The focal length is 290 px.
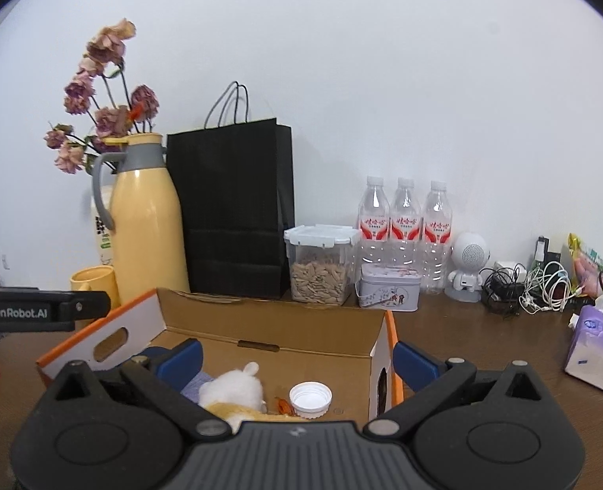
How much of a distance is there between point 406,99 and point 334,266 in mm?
371

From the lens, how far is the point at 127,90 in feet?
2.064

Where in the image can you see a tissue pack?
[590, 350]

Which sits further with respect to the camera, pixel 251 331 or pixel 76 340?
pixel 251 331

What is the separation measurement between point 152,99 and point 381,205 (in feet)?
1.563

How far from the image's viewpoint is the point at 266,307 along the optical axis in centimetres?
35.5

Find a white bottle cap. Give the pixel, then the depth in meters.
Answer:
(310,399), 0.249 meters

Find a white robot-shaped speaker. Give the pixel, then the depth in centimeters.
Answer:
(468, 268), 50.8 centimeters

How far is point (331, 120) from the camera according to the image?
0.560 metres

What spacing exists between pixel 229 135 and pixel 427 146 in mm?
382

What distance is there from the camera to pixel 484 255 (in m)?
0.487

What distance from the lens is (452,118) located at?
50.5cm

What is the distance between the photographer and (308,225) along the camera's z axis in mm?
619

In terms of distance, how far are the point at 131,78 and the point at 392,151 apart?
2.330 feet

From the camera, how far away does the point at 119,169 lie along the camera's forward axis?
0.417 m

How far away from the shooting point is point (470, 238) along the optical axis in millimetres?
502

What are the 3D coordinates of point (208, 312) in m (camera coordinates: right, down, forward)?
(-0.127, 0.090, 0.377)

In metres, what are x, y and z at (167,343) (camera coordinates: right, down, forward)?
(-0.188, 0.135, 0.365)

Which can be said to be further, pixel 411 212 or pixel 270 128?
pixel 411 212

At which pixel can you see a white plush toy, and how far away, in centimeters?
(235,392), 21.4 centimeters

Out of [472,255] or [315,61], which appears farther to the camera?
[315,61]
